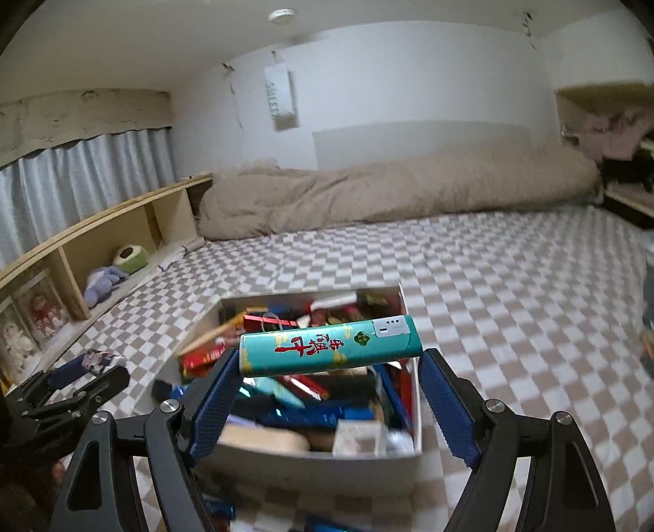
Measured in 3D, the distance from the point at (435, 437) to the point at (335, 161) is 124.8 cm.
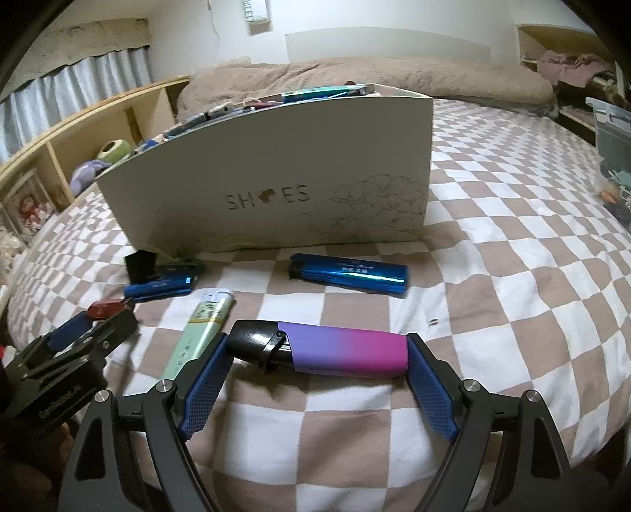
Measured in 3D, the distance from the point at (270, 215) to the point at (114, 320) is 13.9 cm.
